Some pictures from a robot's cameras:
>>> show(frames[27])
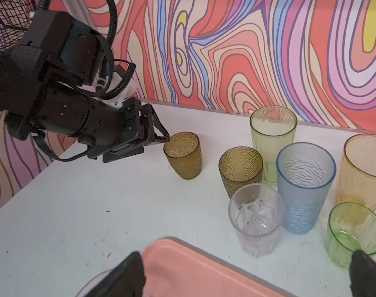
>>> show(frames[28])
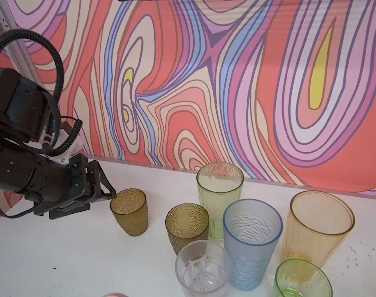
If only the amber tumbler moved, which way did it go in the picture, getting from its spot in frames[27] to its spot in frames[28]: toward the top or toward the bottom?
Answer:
toward the bottom
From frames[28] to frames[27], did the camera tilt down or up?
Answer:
down
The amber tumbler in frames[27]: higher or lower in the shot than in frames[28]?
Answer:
higher
